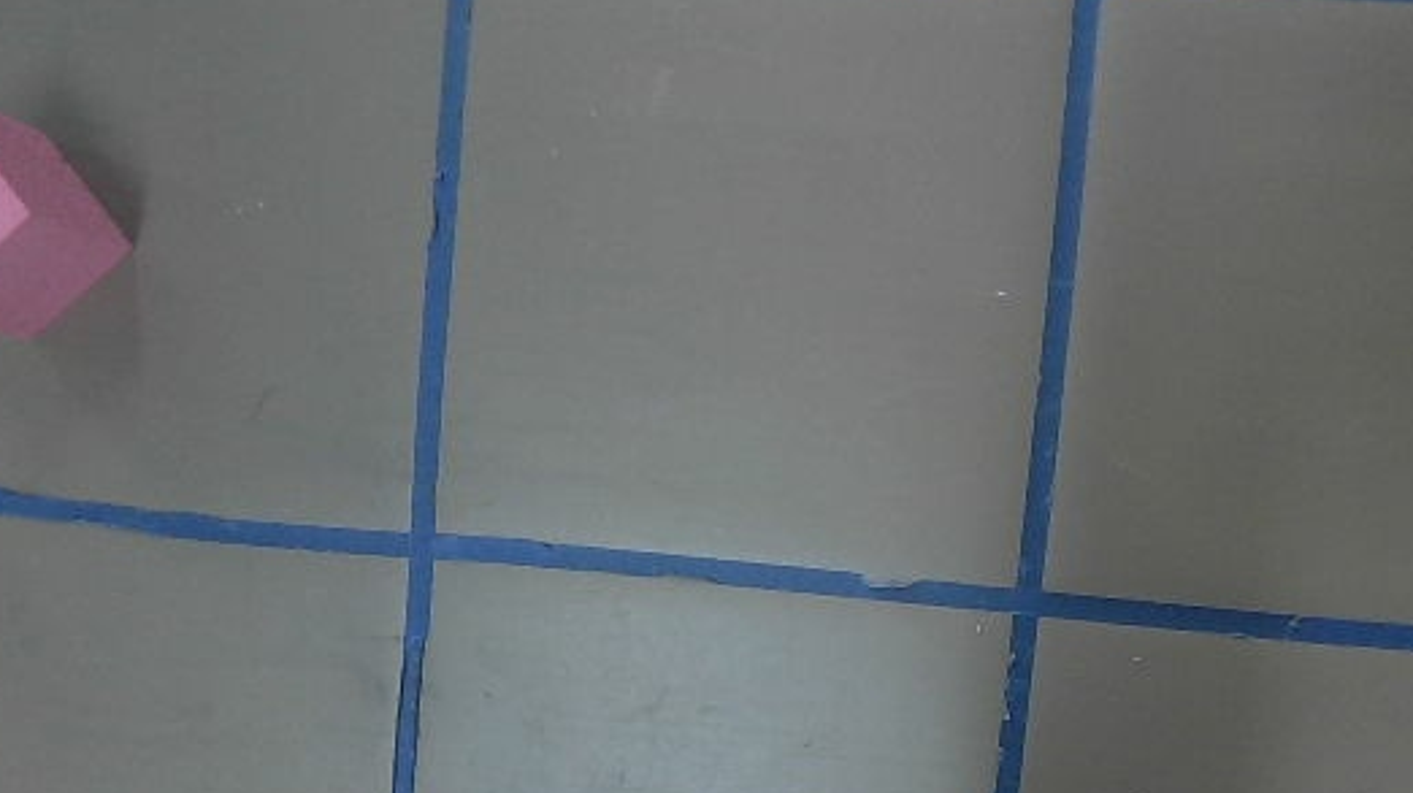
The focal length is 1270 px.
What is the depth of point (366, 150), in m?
0.48
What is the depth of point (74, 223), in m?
0.47
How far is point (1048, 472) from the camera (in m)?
0.47
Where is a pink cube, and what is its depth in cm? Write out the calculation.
Location: (41, 239)
Opposite edges: (44, 136), (44, 328)
Apparent size = 328 - 136 = 192 px
True size ≈ 7.3 cm
Distance from the camera = focal length · true size / apparent size = 1270 · 7.3 / 192 = 48.3 cm
